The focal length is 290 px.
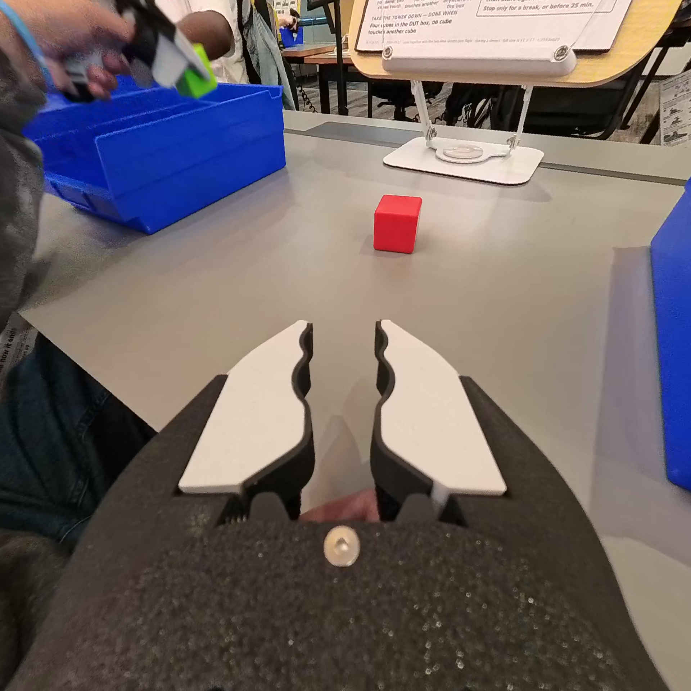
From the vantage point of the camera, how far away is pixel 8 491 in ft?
0.862

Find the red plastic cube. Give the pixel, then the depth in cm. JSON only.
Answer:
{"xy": [396, 224], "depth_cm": 28.1}

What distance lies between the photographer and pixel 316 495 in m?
0.154

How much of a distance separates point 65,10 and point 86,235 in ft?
0.671

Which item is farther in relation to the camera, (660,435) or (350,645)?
(660,435)

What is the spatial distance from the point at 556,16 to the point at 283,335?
1.458 ft

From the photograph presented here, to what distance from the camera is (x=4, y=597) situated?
186mm

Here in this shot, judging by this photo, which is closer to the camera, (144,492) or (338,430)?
(144,492)

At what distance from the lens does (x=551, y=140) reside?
1.716ft

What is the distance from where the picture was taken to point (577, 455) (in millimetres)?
162

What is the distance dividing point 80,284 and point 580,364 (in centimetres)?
44.6

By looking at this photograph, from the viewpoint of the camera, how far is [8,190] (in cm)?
26.2

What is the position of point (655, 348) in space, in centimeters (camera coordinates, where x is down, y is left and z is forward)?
(0.2, -22.1, 20.7)

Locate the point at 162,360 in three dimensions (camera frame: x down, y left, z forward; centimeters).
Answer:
(1.1, 14.0, 22.2)

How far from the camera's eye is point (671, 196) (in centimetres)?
35.8

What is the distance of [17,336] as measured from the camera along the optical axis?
549 mm

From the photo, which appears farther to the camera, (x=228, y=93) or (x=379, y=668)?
(x=228, y=93)

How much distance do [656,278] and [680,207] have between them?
2.66 inches
